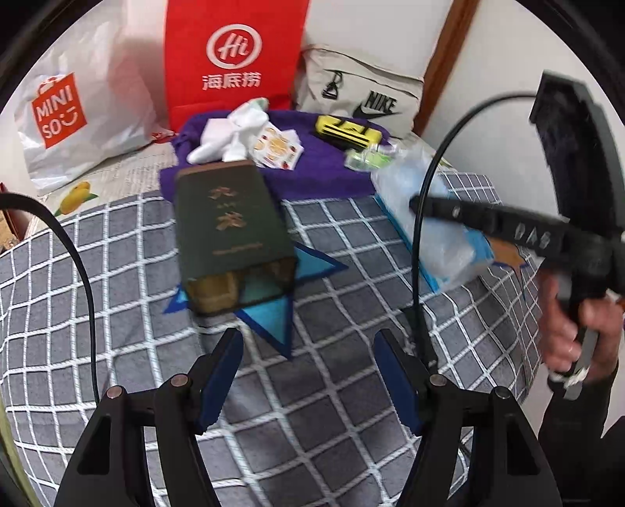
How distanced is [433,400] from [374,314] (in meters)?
0.147

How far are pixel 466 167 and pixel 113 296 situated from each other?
86.2 cm

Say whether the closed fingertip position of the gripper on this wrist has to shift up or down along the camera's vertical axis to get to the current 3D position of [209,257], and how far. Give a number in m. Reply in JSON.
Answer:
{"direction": "up", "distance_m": 0.043}

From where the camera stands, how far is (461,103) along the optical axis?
48.6 centimetres

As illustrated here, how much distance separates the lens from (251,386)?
0.155m

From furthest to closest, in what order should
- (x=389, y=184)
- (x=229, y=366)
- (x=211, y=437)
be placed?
(x=389, y=184), (x=211, y=437), (x=229, y=366)

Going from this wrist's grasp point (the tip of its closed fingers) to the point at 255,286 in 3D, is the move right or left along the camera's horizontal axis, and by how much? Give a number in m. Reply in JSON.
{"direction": "left", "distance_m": 0.037}

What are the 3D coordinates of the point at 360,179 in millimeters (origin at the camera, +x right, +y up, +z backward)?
(64, 113, -277)

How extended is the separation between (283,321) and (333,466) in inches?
4.87

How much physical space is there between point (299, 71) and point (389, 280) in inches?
16.99

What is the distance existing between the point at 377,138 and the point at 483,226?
12.34 inches

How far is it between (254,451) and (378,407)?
0.101m

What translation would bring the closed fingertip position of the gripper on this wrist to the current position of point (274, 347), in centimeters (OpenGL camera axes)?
(-2.6, -2.4, -4.6)

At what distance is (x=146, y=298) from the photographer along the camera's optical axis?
6.64 inches

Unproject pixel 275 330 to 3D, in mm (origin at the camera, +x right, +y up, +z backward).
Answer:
(-26, -47, -186)

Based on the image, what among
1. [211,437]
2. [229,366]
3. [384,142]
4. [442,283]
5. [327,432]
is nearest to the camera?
[229,366]

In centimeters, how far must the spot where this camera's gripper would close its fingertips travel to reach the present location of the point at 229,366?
5.0

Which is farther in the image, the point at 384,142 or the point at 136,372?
the point at 384,142

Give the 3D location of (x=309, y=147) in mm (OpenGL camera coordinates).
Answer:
(3, 198, -348)

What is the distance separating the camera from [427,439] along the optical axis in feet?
0.158

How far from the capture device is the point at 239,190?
0.178 meters

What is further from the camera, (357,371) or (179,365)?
(357,371)

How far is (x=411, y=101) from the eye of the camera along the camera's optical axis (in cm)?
42.7

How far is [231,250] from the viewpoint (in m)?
0.146

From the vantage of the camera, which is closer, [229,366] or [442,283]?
[229,366]

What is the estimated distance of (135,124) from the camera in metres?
0.241

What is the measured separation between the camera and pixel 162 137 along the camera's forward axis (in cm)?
30.9
